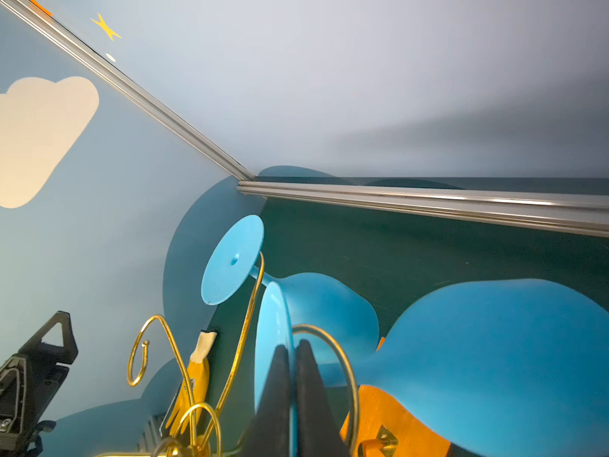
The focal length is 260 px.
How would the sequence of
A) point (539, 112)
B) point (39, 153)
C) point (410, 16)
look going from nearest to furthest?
point (410, 16) → point (539, 112) → point (39, 153)

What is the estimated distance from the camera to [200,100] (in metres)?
0.537

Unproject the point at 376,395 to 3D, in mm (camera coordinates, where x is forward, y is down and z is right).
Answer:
(401, 229, 105)

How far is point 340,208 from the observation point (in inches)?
24.43

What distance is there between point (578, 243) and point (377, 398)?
1.040 feet

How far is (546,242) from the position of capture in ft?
1.175

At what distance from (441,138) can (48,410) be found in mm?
1013

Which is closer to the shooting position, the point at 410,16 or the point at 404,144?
the point at 410,16

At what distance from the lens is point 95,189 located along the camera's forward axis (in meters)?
0.612

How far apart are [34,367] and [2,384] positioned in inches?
0.99

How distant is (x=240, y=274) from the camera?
19.3cm

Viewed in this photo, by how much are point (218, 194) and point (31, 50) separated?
52.4 centimetres

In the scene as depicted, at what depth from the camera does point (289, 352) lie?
0.089 metres

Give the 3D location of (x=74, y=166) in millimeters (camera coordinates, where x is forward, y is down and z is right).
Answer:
(577, -142, -563)

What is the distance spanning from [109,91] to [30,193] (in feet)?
0.954

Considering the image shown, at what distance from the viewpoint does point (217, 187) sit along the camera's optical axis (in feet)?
2.722

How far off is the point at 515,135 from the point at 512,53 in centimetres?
10.2

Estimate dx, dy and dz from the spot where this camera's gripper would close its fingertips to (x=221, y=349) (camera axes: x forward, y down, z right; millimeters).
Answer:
(597, 259, -221)

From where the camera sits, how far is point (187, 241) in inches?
31.00

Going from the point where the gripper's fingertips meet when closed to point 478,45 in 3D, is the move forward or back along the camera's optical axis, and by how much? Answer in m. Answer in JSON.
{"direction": "forward", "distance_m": 0.132}

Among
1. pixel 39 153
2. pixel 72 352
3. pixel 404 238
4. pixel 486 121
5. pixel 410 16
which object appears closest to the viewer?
pixel 410 16

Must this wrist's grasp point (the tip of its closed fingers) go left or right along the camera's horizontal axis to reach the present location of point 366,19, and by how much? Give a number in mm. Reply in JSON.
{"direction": "right", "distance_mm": 67}

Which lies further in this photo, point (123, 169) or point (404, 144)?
point (123, 169)

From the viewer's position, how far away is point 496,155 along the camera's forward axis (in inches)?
13.23

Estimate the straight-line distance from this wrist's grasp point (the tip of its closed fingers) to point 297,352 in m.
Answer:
0.011

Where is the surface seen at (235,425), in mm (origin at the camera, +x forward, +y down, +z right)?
(560, 392, -151)

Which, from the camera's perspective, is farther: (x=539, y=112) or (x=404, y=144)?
(x=404, y=144)
